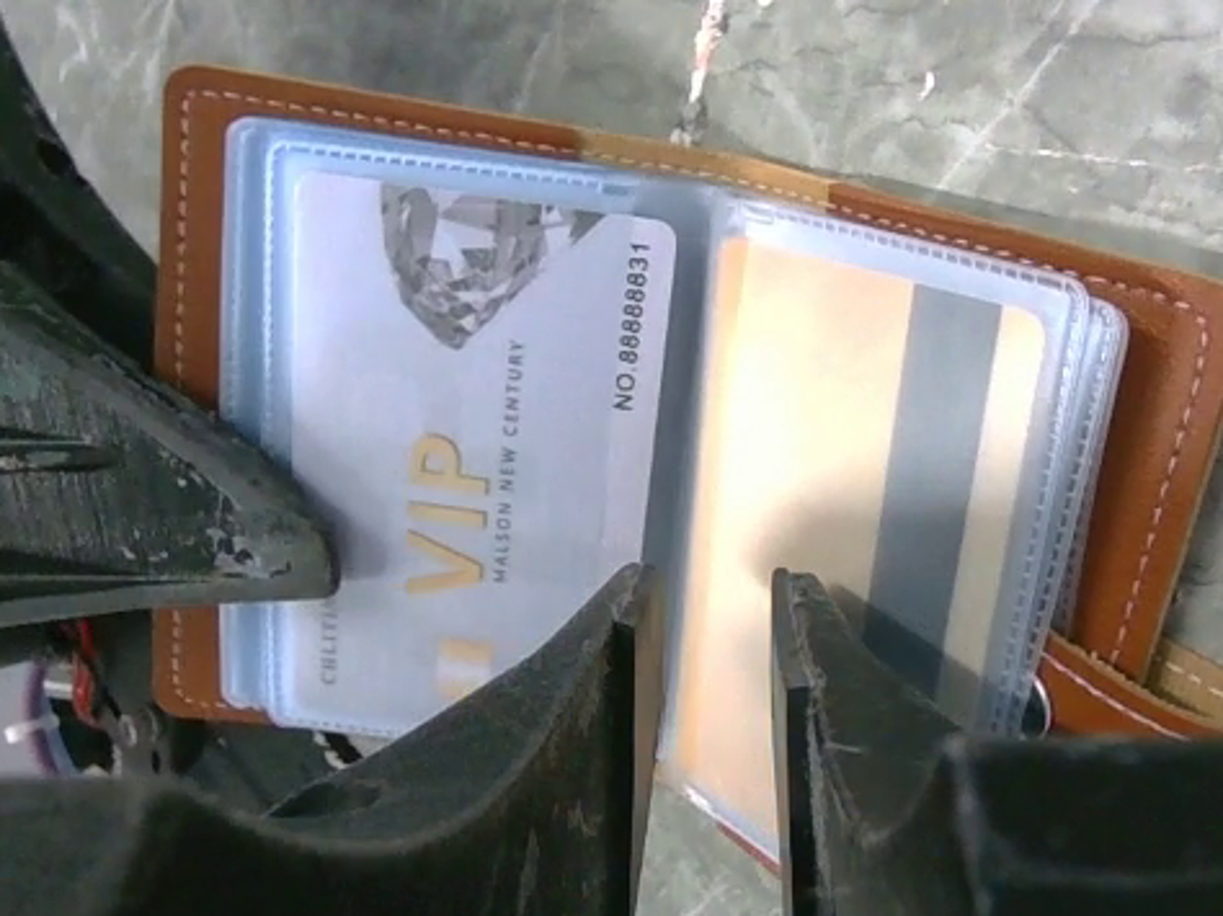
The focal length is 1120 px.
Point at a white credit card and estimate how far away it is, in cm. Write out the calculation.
Position in the image: (476, 310)
Edge pixels: (291, 447), (648, 474)
Size in pixels = sqrt((648 - 291)^2 + (474 - 447)^2) = 358 px
True size ≈ 5.2 cm
Depth = focal length * true size / size in pixels = 1120 * 5.2 / 358 = 16.3 cm
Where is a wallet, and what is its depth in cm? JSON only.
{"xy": [1121, 685], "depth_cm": 12.4}
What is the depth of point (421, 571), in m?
0.164
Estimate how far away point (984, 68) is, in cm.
13.5
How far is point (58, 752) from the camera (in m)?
0.406
